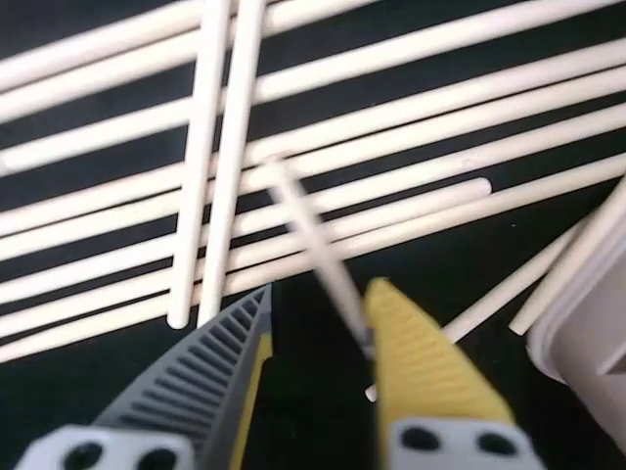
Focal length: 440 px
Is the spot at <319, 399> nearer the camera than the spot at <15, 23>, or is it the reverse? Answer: the spot at <15, 23>
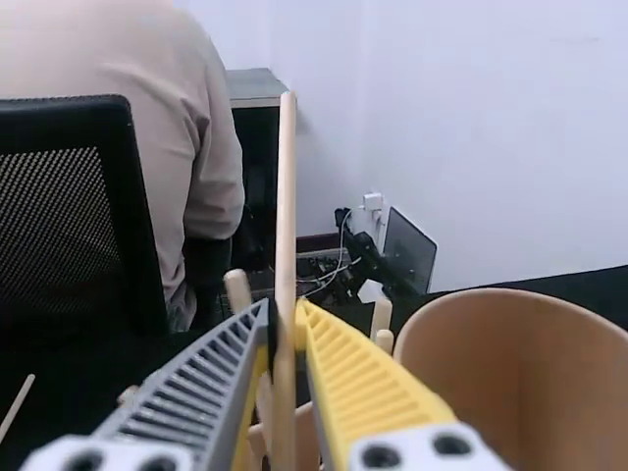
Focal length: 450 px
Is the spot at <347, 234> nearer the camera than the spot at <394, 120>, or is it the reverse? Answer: the spot at <394, 120>
